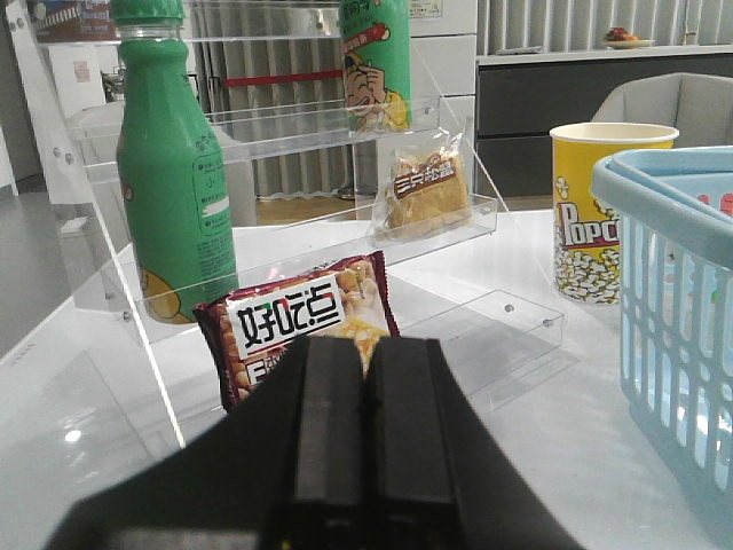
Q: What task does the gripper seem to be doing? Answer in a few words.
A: Handling snacks on a clear rack
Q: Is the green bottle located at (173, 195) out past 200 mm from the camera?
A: Yes
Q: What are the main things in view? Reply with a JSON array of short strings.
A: ["green bottles", "dark red snack packet", "wrapped bread", "clear display rack", "yellow popcorn bucket", "light blue basket", "white table", "grey chair", "black gripper"]
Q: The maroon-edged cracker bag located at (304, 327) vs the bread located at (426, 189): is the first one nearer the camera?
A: Yes
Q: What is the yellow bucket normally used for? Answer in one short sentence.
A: It is normally used to hold popcorn.
